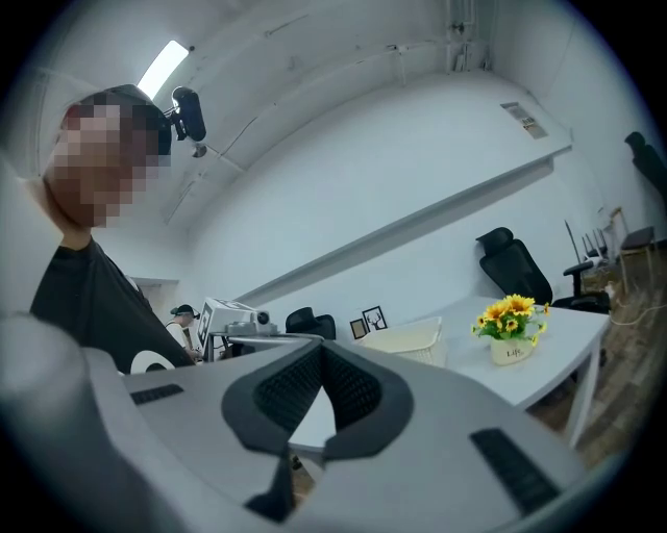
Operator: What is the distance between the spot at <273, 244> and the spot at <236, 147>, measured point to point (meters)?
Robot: 1.27 metres
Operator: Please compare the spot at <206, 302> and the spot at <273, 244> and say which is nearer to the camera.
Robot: the spot at <206, 302>
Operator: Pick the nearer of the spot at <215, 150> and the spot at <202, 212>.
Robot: the spot at <215, 150>
